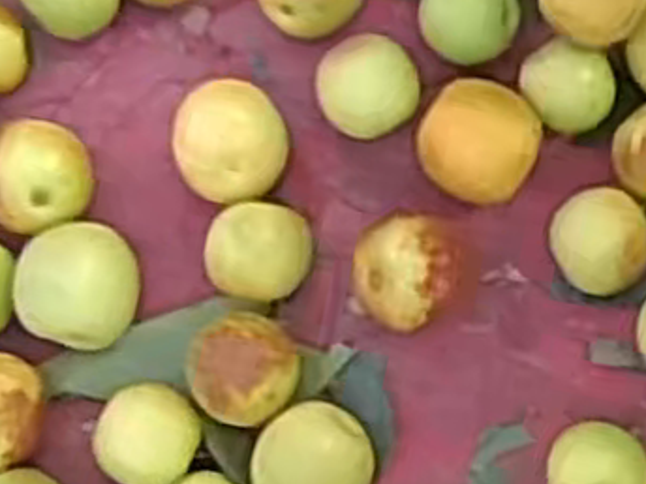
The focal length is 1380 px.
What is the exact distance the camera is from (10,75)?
1.461 feet

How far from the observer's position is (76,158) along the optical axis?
1.418 feet

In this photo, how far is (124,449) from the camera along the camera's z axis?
1.336 feet

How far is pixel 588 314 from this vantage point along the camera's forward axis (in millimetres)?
426

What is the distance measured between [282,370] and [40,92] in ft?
0.414

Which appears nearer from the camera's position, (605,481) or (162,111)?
(605,481)

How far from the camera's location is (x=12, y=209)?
42.3 cm

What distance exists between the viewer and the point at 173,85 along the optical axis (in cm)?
45.4

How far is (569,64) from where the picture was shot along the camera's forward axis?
41.8 cm

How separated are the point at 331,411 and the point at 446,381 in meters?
0.041

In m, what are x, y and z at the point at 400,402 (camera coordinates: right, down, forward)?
(0.024, 0.049, 0.423)

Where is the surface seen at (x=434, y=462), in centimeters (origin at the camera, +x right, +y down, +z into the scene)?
(3.4, 6.8, 42.3)

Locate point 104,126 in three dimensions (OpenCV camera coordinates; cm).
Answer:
(-7.0, -3.7, 45.2)

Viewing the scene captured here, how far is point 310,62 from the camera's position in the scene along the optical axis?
0.447 metres

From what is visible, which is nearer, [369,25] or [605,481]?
[605,481]

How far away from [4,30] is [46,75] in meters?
0.021

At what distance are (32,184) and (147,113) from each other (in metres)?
0.049

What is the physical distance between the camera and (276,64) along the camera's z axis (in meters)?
0.451

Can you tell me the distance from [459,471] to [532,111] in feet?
0.370

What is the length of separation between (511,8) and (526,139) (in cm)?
4.5
